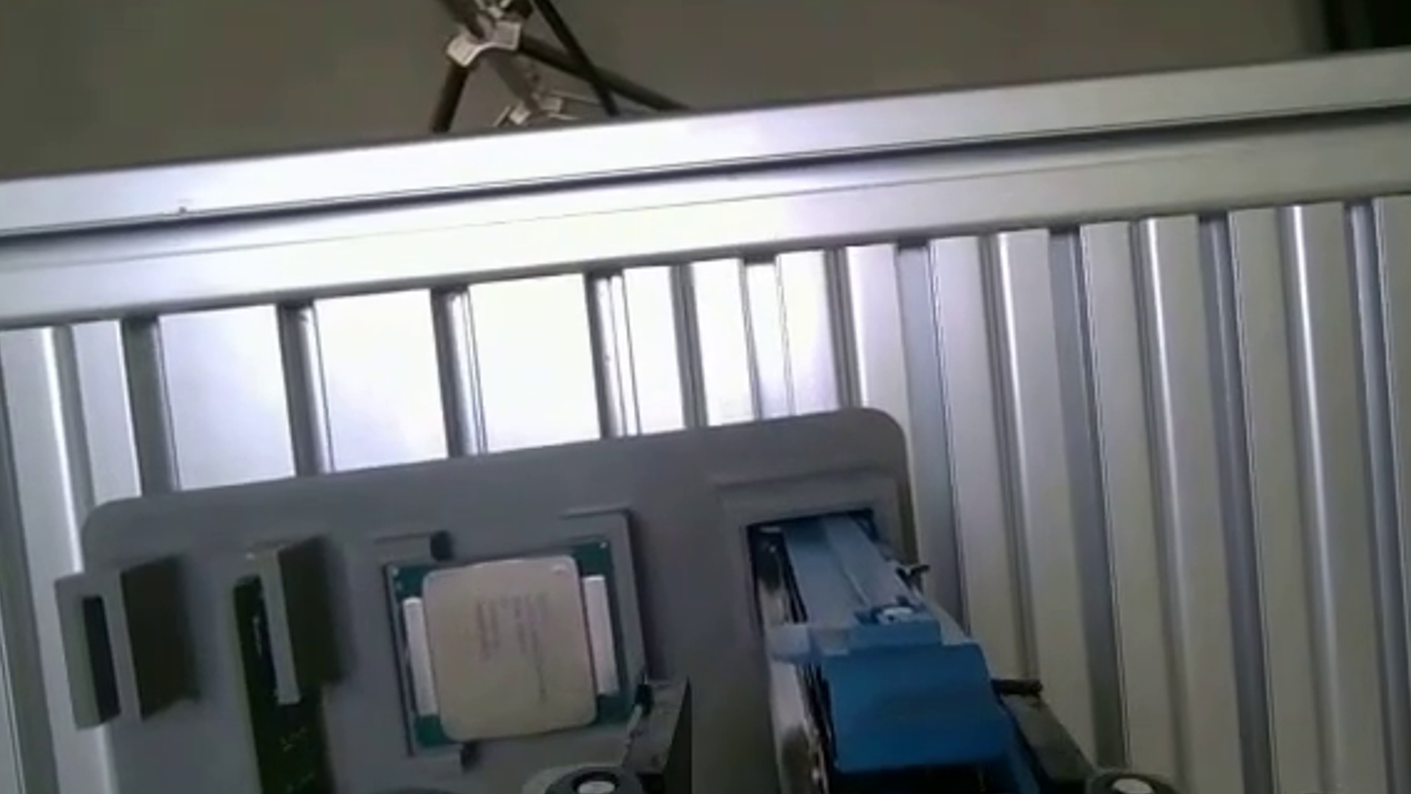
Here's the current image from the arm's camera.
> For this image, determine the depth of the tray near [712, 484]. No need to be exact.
Depth: 25 cm.
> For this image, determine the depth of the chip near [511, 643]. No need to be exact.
Depth: 23 cm.
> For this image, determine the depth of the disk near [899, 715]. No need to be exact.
Depth: 12 cm.
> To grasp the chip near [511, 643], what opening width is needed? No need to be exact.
About 4 cm.
